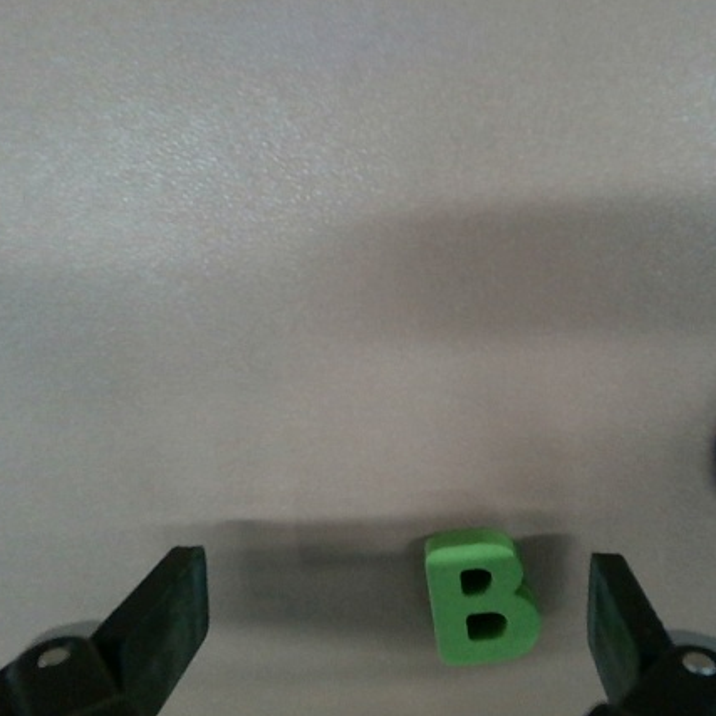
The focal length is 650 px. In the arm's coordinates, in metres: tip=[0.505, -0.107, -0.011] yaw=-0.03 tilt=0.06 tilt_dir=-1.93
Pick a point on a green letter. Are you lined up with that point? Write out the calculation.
Green letter: at (485, 611)
Spot straight below the gripper: (398, 583)
Error right in the image: about 0.022 m
Error up in the image: about -0.002 m
Image right, in the arm's axes = (cos(yaw), sin(yaw)) = (cos(-0.03), sin(-0.03)) = (1.000, -0.030)
Image up, in the arm's axes = (-sin(yaw), cos(yaw)) = (0.030, 1.000)
Move = error right * image right + error up * image up = 0.022 * (1.000, -0.030) + (-0.002) * (0.030, 1.000) = (0.022, -0.003) m
New position = tip + move = (0.505, -0.107) + (0.022, -0.003) = (0.527, -0.110) m
Distance to move = sqrt(0.022^2 + (-0.003)^2) = 0.022 m
Lined up (within 0.02 m)? 0.022 >= 0.02, so no
